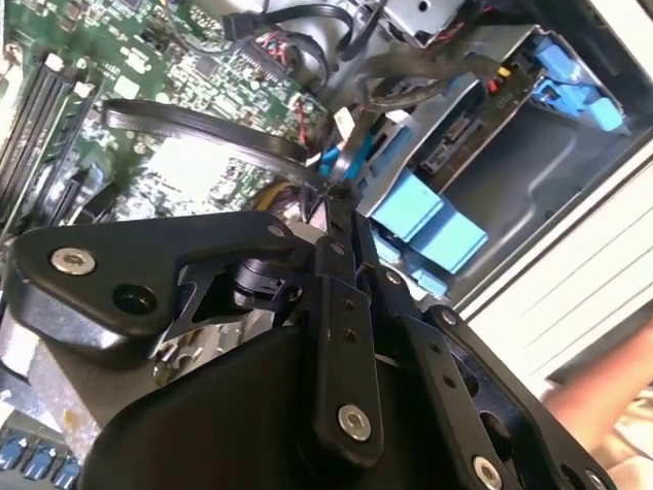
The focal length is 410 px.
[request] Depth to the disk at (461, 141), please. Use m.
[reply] Maybe 0.178 metres.
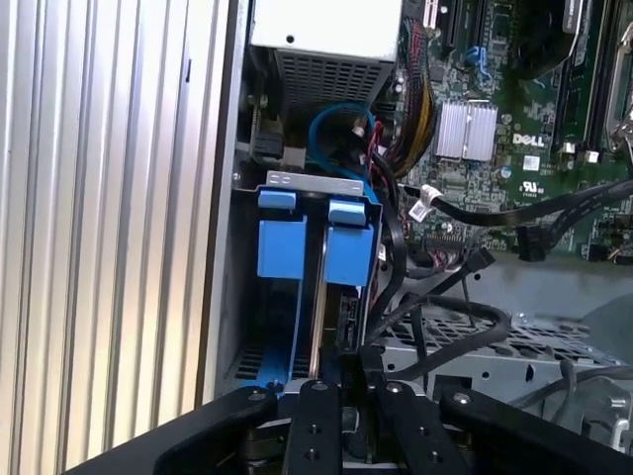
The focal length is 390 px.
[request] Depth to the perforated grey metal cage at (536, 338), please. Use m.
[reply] Maybe 0.297 metres.
